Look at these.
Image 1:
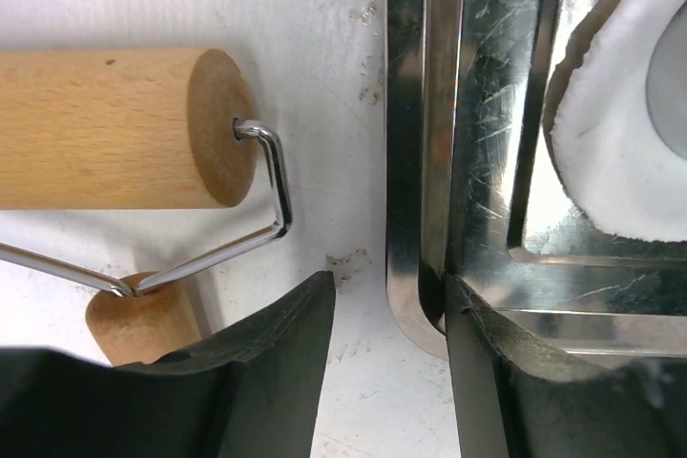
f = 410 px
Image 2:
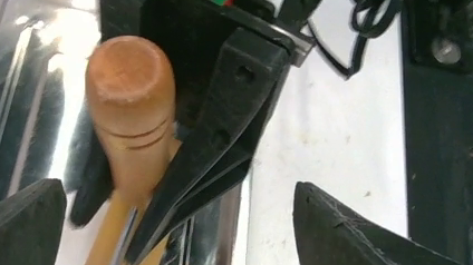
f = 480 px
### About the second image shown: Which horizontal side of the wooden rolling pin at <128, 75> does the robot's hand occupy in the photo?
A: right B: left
A

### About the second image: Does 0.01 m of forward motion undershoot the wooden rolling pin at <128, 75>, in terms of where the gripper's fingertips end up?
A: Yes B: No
A

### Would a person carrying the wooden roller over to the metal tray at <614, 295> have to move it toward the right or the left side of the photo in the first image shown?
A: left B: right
B

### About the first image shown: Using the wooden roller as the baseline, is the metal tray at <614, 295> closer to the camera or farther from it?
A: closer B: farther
B

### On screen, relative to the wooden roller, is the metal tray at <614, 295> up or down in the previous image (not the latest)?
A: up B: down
B

